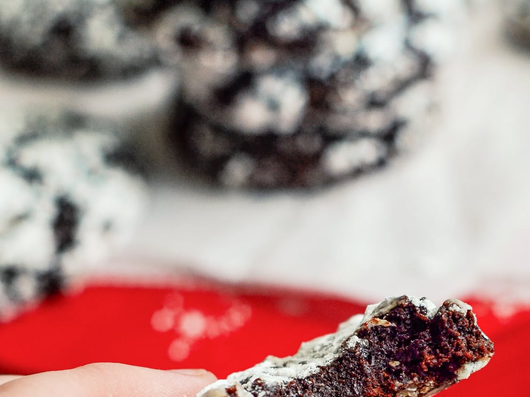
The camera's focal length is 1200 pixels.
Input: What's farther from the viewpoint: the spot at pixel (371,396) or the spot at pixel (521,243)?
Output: spot at pixel (521,243)
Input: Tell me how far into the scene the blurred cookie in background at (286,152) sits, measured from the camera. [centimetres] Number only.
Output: 28.4
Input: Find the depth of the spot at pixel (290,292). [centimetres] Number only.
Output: 26.7
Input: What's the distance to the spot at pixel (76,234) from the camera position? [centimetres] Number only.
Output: 26.1
